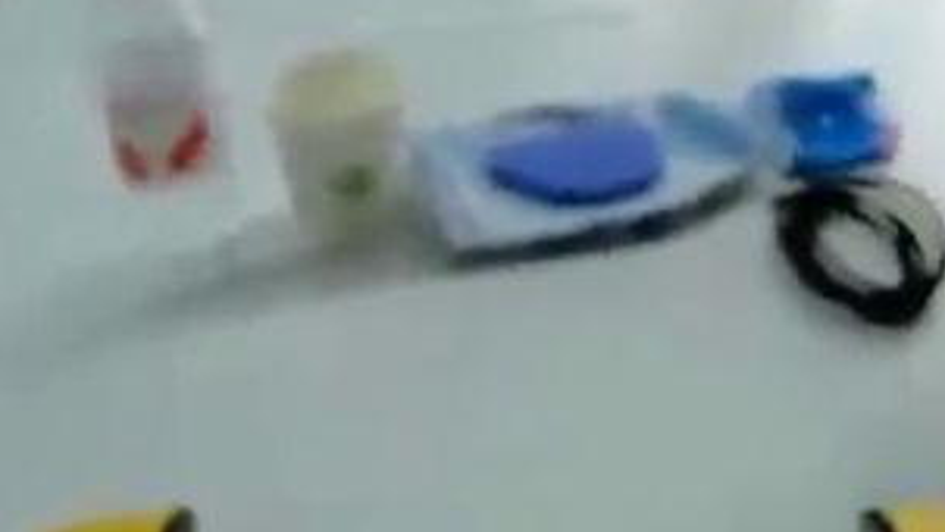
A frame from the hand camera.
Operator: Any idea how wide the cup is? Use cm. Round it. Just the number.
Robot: 5
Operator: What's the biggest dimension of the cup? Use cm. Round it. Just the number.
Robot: 9
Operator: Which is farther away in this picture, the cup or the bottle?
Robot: cup
